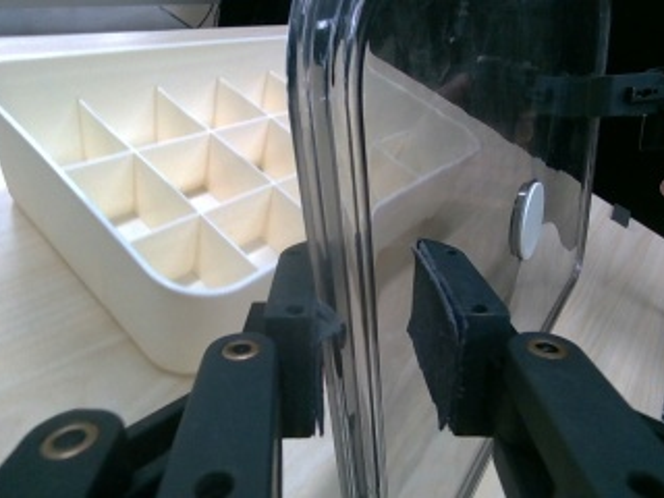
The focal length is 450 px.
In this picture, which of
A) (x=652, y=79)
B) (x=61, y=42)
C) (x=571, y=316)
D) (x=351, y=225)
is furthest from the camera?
(x=61, y=42)

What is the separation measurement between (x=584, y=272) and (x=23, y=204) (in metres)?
0.456

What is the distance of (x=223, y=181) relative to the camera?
1.039 feet

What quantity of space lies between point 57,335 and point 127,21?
193.0 cm

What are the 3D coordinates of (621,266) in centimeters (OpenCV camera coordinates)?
(29.7, 1.8, 46.3)

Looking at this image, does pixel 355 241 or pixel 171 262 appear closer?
pixel 355 241

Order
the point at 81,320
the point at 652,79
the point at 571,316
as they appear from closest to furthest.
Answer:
the point at 81,320 < the point at 652,79 < the point at 571,316

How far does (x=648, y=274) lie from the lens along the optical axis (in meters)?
0.466

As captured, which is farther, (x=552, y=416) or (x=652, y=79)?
(x=652, y=79)

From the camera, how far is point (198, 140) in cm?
29.9

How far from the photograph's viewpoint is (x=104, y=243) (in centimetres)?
19.5

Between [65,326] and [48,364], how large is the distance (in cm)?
2.2

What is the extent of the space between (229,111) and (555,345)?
348 mm

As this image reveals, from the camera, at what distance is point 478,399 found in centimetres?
7.9

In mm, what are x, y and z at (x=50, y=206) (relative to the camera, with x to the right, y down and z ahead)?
(-144, -22, 227)

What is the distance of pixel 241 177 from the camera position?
0.303 m

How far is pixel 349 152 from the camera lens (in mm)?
77

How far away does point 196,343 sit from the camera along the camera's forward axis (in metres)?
0.205

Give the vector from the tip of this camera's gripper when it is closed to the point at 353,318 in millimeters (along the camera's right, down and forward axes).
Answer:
(-4, 5, -30)

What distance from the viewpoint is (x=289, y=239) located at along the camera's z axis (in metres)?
0.296

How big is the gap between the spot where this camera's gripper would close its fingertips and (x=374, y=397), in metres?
0.032

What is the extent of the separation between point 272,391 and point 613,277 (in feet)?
1.556

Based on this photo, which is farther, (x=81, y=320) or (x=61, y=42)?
(x=61, y=42)

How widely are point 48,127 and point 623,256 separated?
53.4 centimetres

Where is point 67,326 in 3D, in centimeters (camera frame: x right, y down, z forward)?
(-13.6, 4.0, 22.9)

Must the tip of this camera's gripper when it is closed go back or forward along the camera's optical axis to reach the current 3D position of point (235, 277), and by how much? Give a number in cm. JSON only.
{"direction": "forward", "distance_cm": 13.2}

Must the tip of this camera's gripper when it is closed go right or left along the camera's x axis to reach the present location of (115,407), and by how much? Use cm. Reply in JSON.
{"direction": "left", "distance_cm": 11.0}
